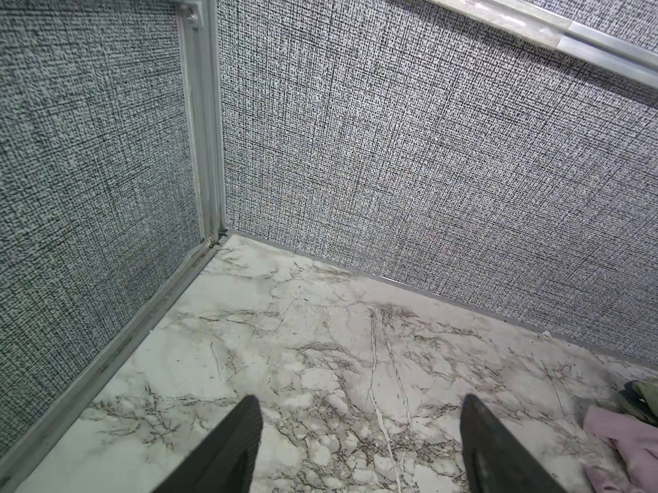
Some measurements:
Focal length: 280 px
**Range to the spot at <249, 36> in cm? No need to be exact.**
From the viewpoint of this photo, the spot at <249, 36> is 47 cm away.

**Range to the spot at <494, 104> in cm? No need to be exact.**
From the viewpoint of this photo, the spot at <494, 104> is 42 cm away.

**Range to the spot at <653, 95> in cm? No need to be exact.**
From the viewpoint of this photo, the spot at <653, 95> is 36 cm away.

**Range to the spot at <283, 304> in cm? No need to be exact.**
From the viewpoint of this photo, the spot at <283, 304> is 52 cm away.

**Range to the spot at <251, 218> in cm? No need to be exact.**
From the viewpoint of this photo, the spot at <251, 218> is 66 cm away.

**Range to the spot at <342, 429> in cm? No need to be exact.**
From the viewpoint of this photo, the spot at <342, 429> is 39 cm away.

